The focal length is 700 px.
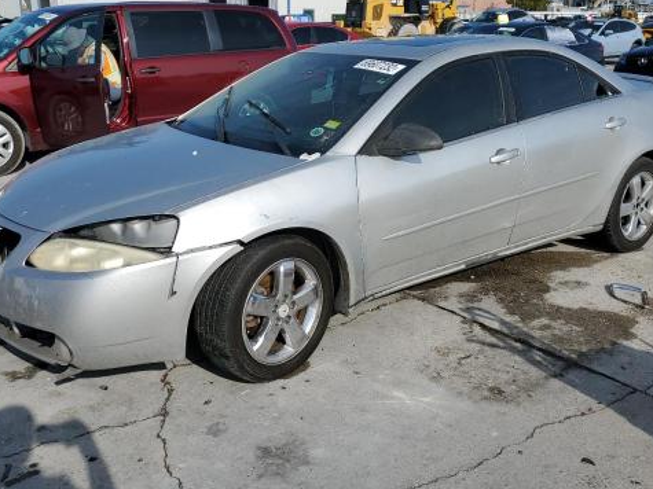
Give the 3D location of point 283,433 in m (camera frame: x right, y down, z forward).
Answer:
(-0.18, 0.79, 2.96)

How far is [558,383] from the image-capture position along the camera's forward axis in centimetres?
336

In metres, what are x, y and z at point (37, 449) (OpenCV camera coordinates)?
(-1.16, 0.82, 2.84)

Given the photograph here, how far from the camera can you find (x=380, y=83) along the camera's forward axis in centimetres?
379

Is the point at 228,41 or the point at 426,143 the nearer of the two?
the point at 426,143

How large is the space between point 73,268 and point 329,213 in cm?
116

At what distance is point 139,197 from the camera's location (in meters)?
3.10

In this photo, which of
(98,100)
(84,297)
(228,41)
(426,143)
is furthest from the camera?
(228,41)

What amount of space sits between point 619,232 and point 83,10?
18.9 ft

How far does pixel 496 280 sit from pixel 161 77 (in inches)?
171

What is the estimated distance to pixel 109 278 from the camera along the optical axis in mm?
2878

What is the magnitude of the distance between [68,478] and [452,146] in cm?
247

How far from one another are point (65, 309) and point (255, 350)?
843mm

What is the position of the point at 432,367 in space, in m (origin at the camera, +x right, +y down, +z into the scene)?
(0.53, 0.61, 3.50)

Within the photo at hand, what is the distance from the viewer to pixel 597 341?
149 inches

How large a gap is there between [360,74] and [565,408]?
2.07m

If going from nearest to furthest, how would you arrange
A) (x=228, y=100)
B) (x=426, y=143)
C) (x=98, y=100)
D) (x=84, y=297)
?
1. (x=84, y=297)
2. (x=426, y=143)
3. (x=228, y=100)
4. (x=98, y=100)

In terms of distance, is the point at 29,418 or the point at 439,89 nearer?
the point at 29,418

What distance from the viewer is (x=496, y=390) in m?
3.29

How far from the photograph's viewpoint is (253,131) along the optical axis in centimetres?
382

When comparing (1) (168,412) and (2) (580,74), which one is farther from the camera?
(2) (580,74)

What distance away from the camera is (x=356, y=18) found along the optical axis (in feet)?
91.1

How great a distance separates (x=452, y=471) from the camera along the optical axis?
272cm
